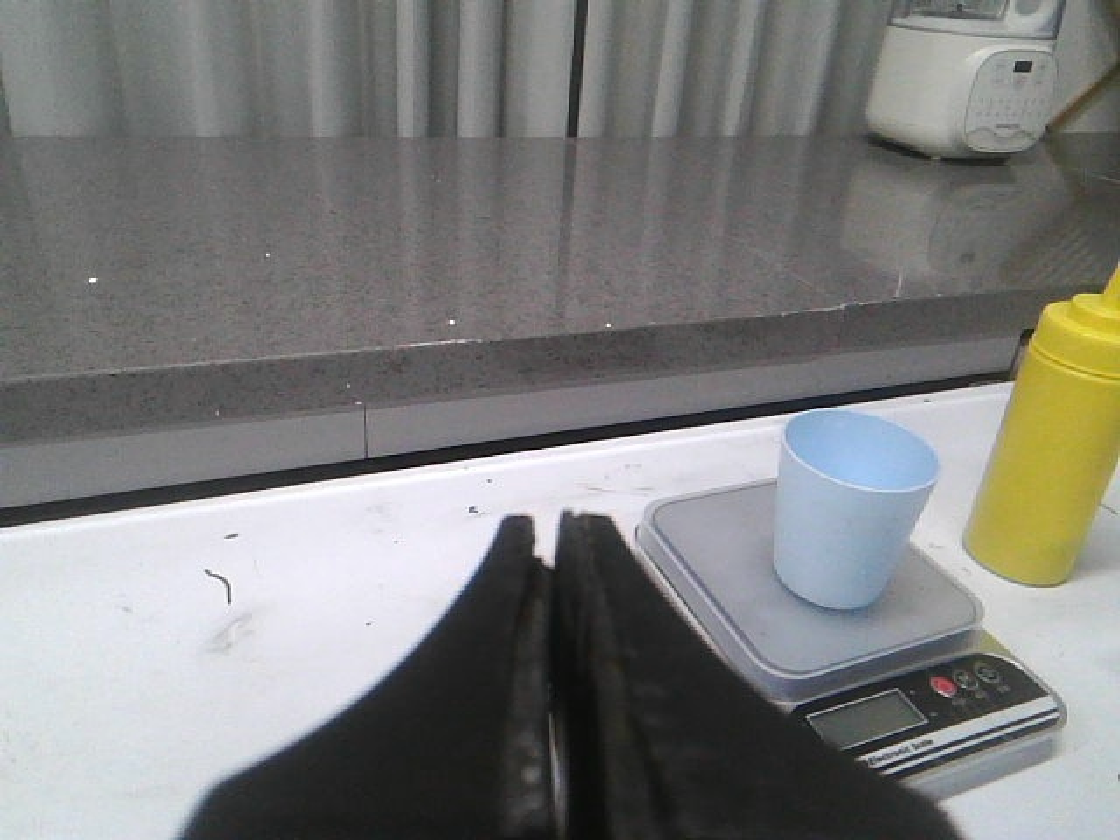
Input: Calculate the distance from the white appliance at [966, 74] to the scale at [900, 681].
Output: about 96.5 centimetres
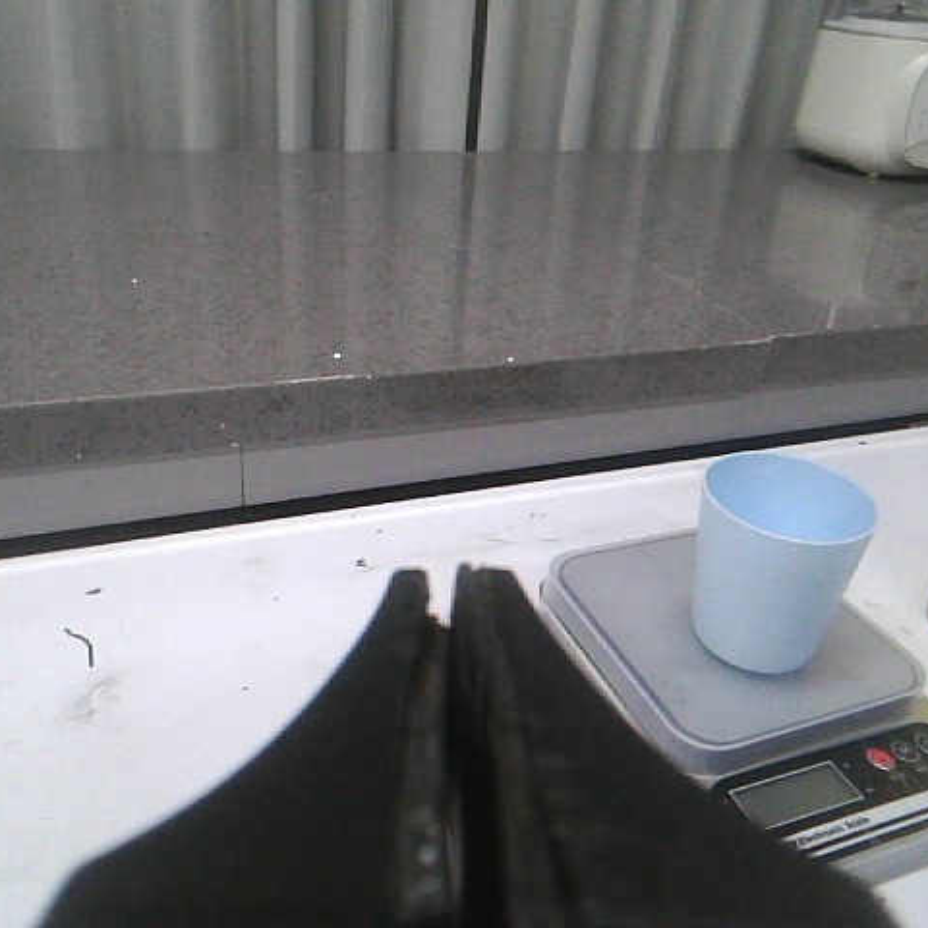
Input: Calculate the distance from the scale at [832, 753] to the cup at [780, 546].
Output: about 10.3 centimetres
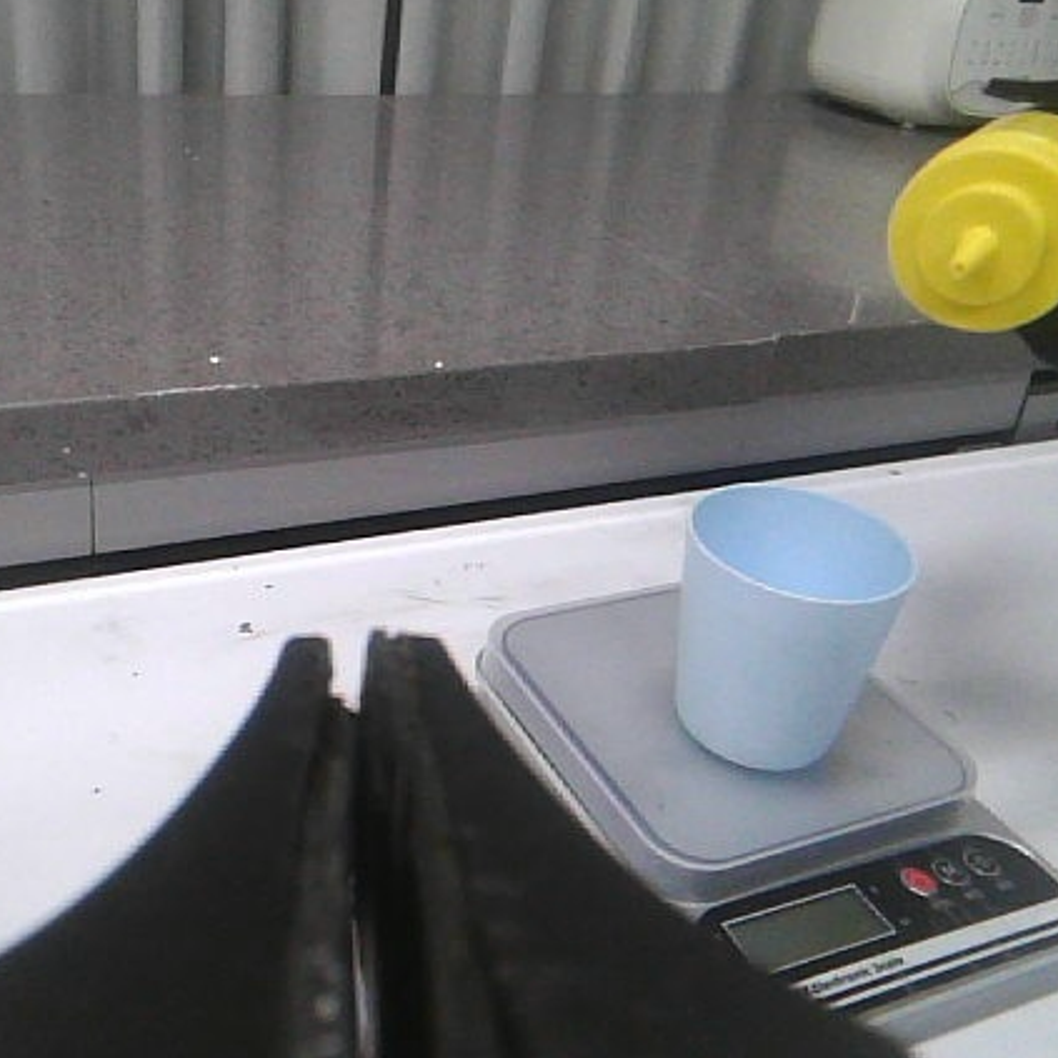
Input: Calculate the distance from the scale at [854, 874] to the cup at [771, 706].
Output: about 6.4 centimetres
